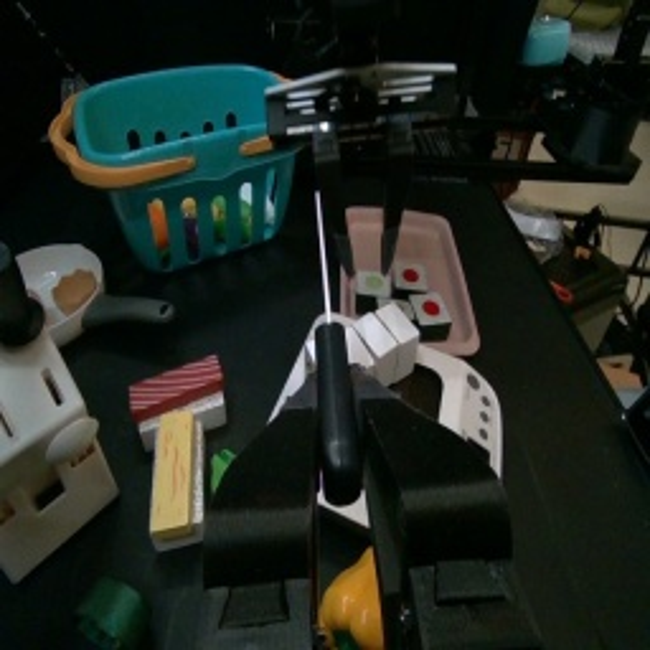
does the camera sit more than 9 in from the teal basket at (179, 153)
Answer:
Yes.
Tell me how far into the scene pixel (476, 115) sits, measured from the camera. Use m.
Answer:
Estimated at 0.825 m.
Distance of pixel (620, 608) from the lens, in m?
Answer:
0.285 m or so.
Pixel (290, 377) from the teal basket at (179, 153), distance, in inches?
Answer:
Best guess: 7.7 in.
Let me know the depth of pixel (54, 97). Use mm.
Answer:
Its depth is about 745 mm.
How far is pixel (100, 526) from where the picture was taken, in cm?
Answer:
Close to 30.0 cm.
